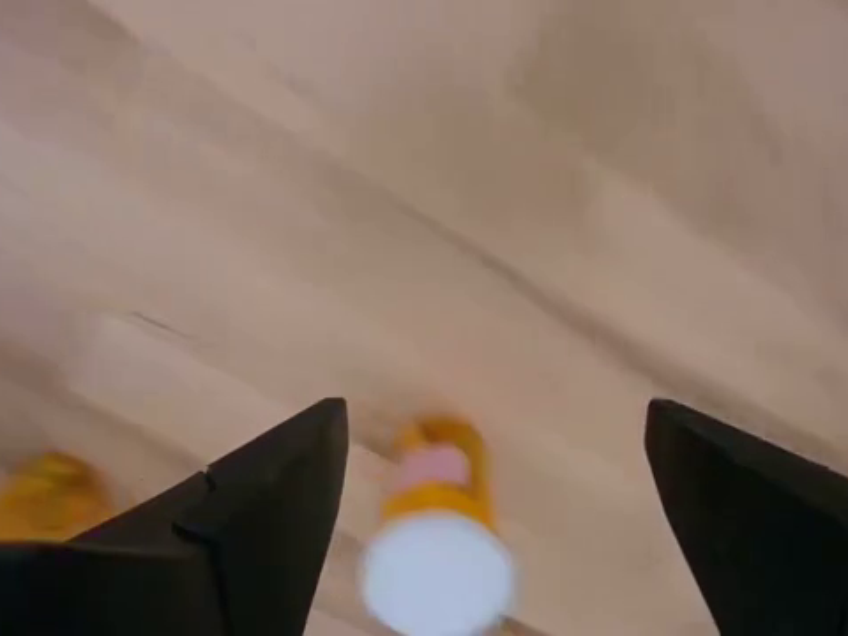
<question>For the bottle seen at column 431, row 529, what's the left/right correction for the gripper?</question>
<answer>1.6cm left</answer>
<question>How far past the fingertips, in the pointing direction, is the bottle seen at column 431, row 529?</question>
<answer>About 3.6cm</answer>
<question>Determine the vertical component, in the gripper camera image, of the bottle seen at column 431, row 529's offset from the gripper's pointing line.</question>
<answer>5.7cm down</answer>
